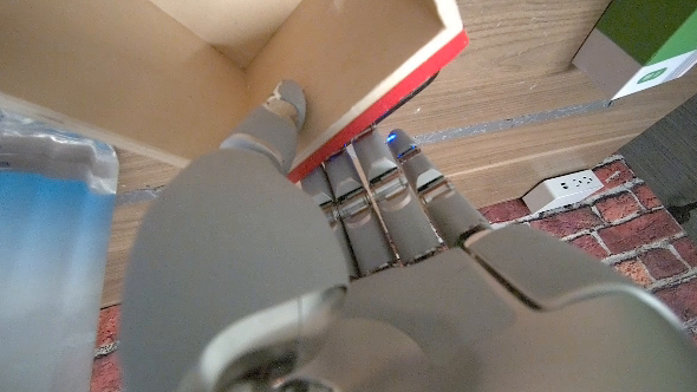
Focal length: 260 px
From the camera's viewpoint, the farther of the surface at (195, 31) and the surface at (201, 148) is the surface at (195, 31).
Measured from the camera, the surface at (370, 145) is 12.1 centimeters away.
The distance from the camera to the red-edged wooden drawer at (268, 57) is 16.8 centimeters.
